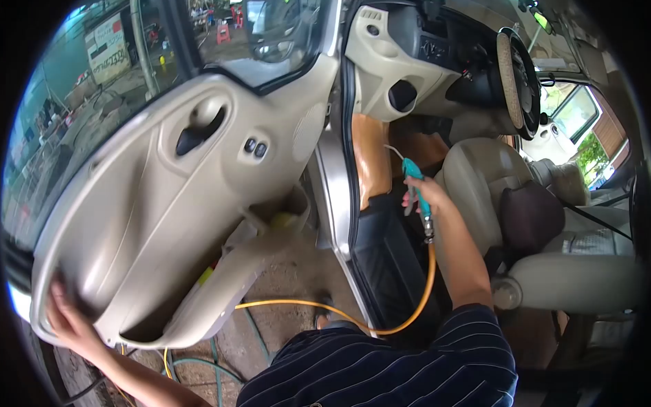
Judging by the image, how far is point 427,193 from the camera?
41.9 cm

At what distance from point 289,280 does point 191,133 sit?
1202 millimetres

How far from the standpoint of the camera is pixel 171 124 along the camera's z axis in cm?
22.5

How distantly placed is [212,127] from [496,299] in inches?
30.47

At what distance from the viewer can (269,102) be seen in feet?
1.478

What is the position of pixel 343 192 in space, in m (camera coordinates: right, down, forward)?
(0.074, -0.043, 0.846)

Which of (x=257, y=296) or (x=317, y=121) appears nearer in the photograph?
(x=317, y=121)

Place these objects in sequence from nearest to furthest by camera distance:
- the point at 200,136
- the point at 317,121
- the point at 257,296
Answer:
the point at 200,136, the point at 317,121, the point at 257,296

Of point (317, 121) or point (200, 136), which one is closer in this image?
point (200, 136)

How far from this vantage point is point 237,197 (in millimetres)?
445

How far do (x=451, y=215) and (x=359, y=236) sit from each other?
0.607 metres

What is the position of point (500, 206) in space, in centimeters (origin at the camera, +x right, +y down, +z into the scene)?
(53.2, 0.1, 48.2)

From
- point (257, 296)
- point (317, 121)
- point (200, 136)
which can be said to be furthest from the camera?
point (257, 296)

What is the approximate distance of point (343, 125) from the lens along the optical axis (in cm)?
73.5

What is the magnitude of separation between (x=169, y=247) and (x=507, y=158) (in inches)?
43.51

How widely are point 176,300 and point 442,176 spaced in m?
0.810

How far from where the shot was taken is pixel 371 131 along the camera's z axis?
809mm

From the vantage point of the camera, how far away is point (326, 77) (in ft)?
1.767

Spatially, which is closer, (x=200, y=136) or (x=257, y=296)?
(x=200, y=136)

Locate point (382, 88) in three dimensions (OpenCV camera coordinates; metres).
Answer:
(0.169, -0.348, 0.554)

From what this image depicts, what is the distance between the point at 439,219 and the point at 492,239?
0.200m

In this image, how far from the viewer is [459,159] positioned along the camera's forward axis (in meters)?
0.508

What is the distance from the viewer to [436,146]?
1.067 meters
